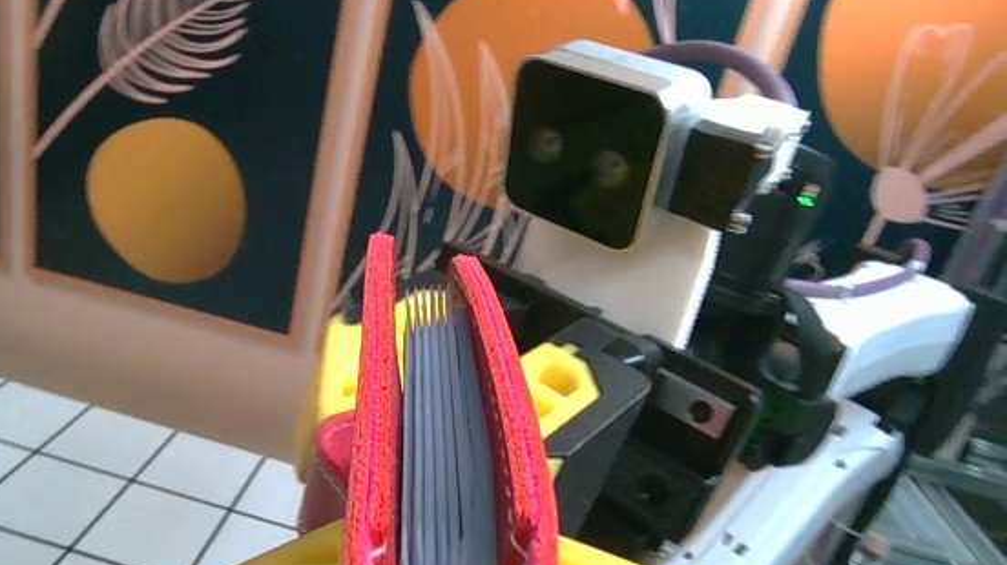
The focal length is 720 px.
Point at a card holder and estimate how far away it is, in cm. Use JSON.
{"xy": [449, 562], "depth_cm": 6.8}
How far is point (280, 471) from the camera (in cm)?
75.1
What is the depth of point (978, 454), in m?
1.132
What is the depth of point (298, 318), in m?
0.788
